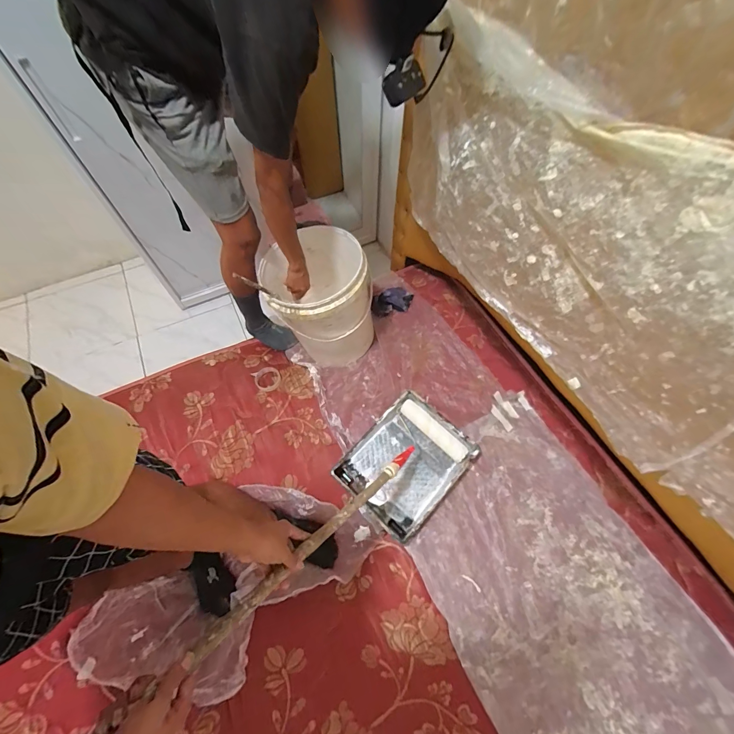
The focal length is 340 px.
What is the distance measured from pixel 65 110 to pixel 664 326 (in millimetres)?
1527

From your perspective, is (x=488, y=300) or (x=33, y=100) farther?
(x=33, y=100)

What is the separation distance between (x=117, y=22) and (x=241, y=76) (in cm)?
23.8

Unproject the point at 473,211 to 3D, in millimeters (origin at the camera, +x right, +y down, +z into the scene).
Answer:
(235, -344, 754)

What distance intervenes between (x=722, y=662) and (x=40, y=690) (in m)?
1.53

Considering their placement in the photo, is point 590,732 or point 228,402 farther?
point 228,402

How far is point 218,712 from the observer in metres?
0.78

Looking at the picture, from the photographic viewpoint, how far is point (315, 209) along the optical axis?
1.53m

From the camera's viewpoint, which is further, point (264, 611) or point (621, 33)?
point (264, 611)

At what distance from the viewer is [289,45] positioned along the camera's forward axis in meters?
0.63

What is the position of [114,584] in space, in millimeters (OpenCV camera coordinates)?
(-525, 452, 709)

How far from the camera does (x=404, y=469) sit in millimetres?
982

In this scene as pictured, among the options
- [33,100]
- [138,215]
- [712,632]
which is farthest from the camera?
[138,215]

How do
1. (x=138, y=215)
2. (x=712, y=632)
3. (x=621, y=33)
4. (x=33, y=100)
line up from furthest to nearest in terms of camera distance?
(x=138, y=215) → (x=33, y=100) → (x=712, y=632) → (x=621, y=33)

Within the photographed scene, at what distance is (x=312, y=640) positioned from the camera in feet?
2.78

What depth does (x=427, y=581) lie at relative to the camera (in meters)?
0.88

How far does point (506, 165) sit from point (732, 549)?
0.99 metres

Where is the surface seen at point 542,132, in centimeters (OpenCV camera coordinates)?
(32.8, -43.7, 63.7)

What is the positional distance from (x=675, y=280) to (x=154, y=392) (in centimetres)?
133.1

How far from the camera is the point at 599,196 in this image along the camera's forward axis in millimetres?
598

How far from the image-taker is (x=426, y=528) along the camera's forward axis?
37.06 inches

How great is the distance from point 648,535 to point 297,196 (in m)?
1.85

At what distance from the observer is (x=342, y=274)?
118.2 centimetres
